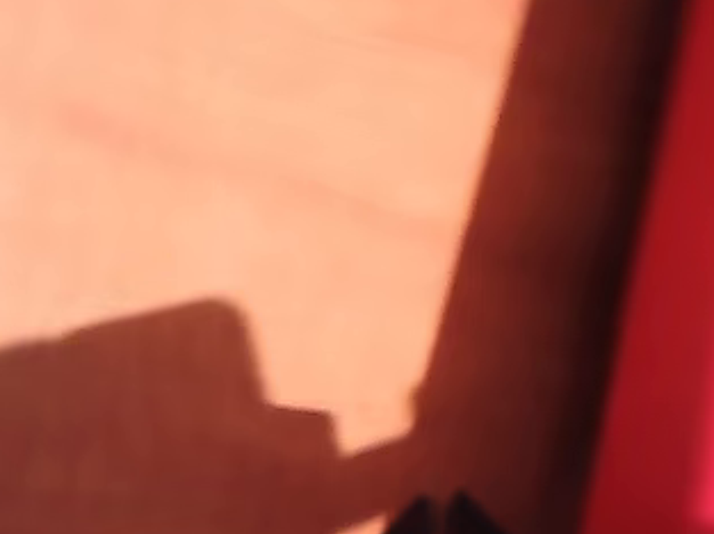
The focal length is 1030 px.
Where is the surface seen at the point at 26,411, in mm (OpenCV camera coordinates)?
(-44, 20, 141)

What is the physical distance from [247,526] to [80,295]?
0.04 metres

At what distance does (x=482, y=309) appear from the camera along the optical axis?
0.602 ft

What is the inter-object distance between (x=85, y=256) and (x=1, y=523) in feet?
0.12

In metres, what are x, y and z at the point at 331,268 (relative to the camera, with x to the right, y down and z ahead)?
(-0.004, 0.000, 0.168)

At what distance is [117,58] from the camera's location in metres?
0.15

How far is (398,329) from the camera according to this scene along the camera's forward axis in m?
0.17

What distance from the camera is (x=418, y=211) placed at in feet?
0.58

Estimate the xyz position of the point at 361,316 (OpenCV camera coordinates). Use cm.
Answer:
(0.1, 0.8, 17.0)

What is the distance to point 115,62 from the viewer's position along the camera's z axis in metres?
0.15

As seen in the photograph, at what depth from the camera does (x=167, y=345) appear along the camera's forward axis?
0.15 metres

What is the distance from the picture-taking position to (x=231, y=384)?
6.18 inches

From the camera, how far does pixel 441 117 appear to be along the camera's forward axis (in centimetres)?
18.3

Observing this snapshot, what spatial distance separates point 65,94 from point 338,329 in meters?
0.06

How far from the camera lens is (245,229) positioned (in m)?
0.16

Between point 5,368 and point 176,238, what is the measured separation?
0.03 metres

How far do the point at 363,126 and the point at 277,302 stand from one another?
34 mm
